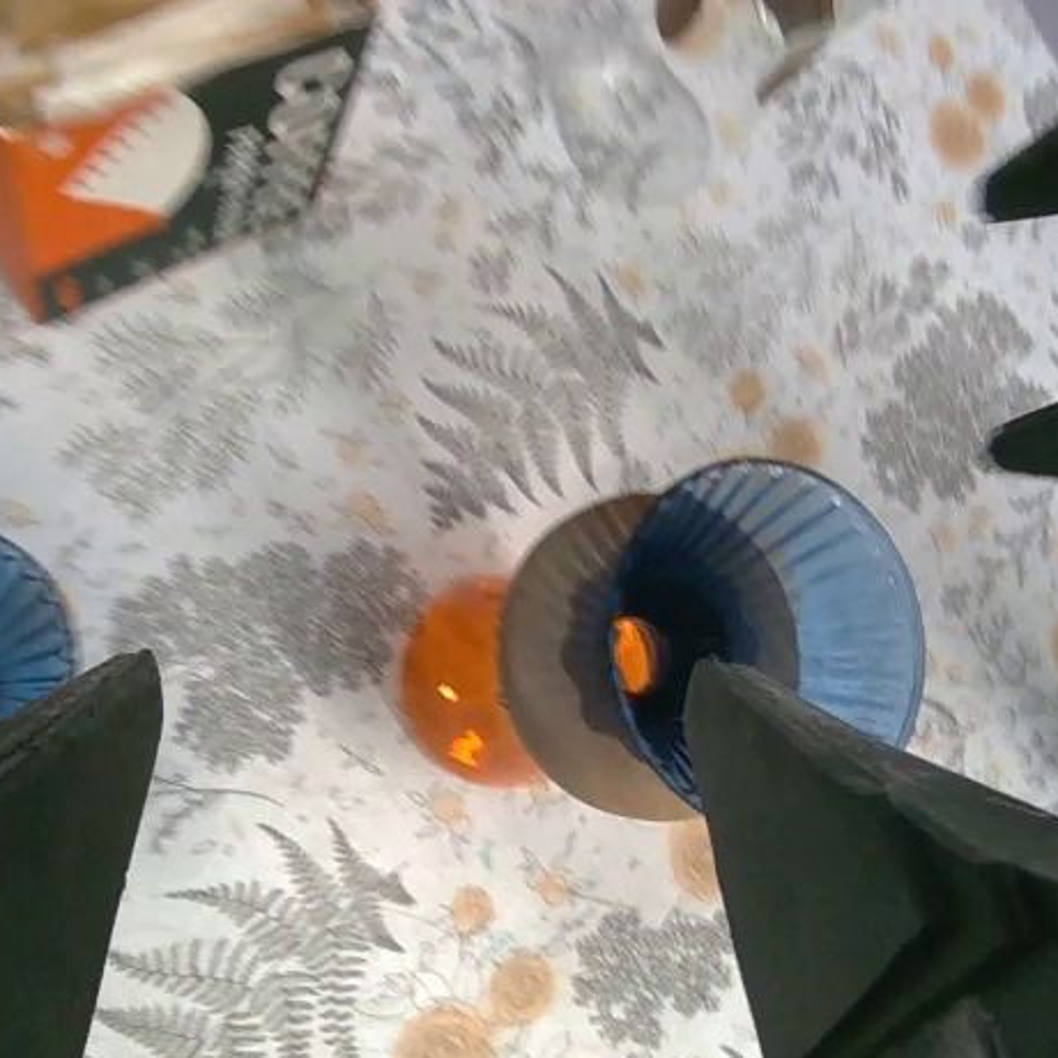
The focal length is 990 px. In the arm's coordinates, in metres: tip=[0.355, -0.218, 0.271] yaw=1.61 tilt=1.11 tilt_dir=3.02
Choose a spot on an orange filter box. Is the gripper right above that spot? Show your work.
Orange filter box: at (113, 194)
Going straight down, the gripper lands at: (228, 738)
Offset right in the picture ≈ -0.057 m
Offset up in the picture ≈ 0.181 m
Picture right, in the arm's axes = (cos(yaw), sin(yaw)) = (cos(1.61), sin(1.61)) = (-0.039, 0.999)
Picture up, in the arm's axes = (-sin(yaw), cos(yaw)) = (-0.999, -0.039)
Move = offset right × picture right + offset up × picture up = -0.057 × (-0.039, 0.999) + 0.181 × (-0.999, -0.039) = (-0.179, -0.064) m
New position = tip + move = (0.355, -0.218) + (-0.179, -0.064) = (0.176, -0.282) m
Length of the move = √((-0.179)² + (-0.064)²) = 0.190 m
Lined up (within 0.02 m)? 0.190 ≥ 0.02, so no
